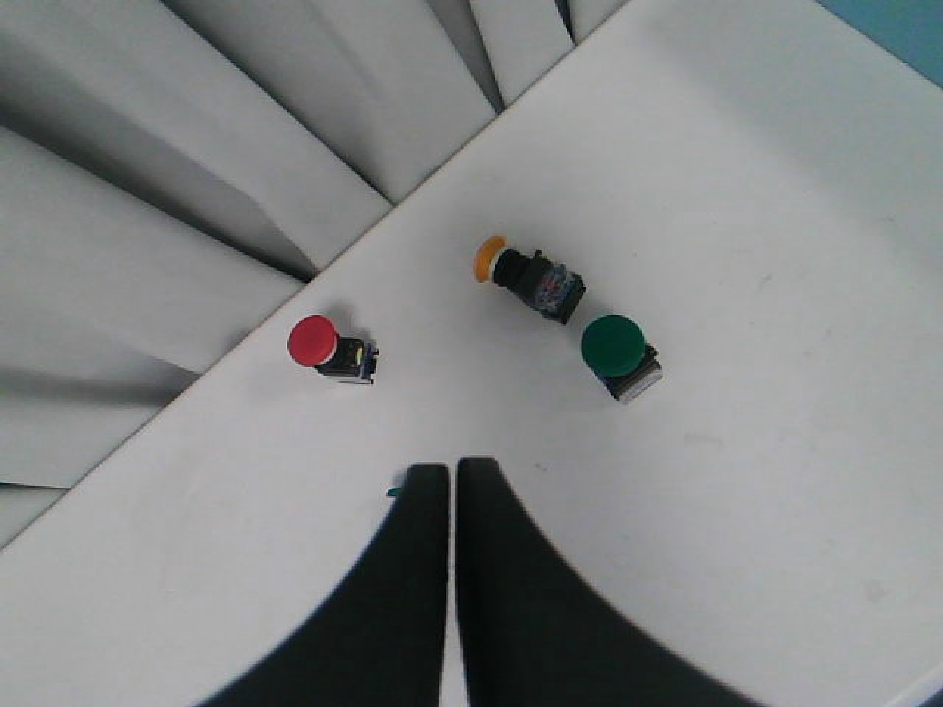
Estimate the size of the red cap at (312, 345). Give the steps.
True size ≈ 3.7 cm
Opposite edges: (312, 315), (312, 366)
Size in the image = 366 − 315 = 51 px
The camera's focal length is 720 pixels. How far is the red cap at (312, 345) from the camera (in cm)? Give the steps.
Distance from the camera = focal length × true size ÷ size in the image = 720 × 3.7 ÷ 51 = 52.2 cm
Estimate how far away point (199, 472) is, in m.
0.620
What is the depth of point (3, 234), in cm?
41.9
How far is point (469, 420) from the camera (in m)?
0.542
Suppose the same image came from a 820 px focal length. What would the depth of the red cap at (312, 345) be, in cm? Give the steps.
Distance from the camera = focal length × true size ÷ size in the image = 820 × 3.7 ÷ 51 = 59.5 cm
